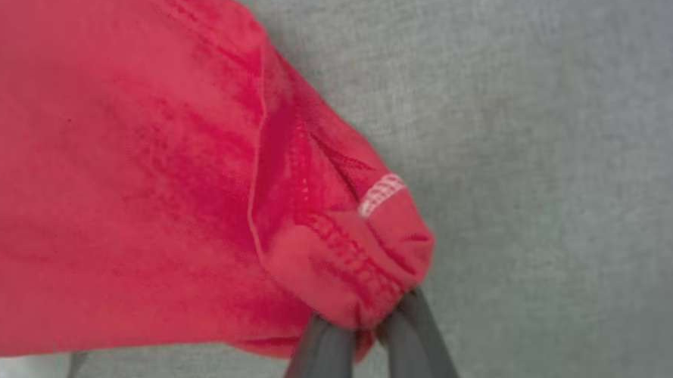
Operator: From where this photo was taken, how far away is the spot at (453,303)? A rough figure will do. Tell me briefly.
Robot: Close to 13 centimetres.
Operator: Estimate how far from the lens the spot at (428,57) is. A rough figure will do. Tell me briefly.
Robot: Somewhere near 13 centimetres.
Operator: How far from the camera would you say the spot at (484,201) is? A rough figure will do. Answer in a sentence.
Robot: That's 12 centimetres.
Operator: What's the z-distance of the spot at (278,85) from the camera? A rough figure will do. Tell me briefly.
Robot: Close to 13 centimetres.
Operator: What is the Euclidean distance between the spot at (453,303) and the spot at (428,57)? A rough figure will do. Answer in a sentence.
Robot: I get 9 centimetres.
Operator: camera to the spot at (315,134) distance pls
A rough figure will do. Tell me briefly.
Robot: Estimated at 13 centimetres.
